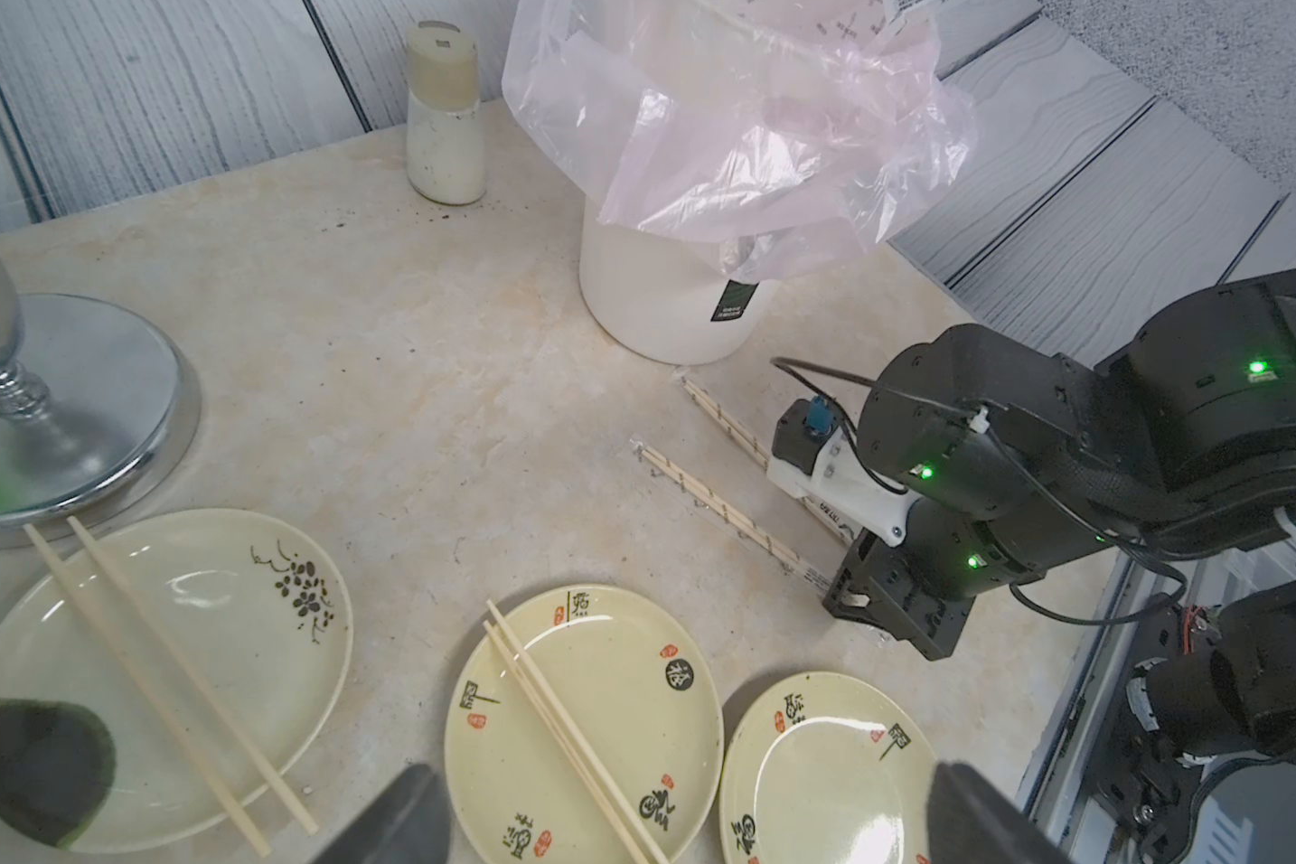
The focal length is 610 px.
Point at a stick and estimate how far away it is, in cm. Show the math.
Pixel: (58, 569)
Opposite edges: (25, 527), (269, 854)
Size in the image = sqrt((269 - 25)^2 + (854 - 527)^2) = 408 px
Real size: about 19.4 cm
Distance = focal length * real size / size in the image = 610 * 19.4 / 408 = 29.0 cm
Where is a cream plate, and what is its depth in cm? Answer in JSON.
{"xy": [618, 660], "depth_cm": 35.9}
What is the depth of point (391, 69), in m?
0.51
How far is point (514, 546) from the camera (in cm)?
38.0
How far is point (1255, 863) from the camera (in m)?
0.42
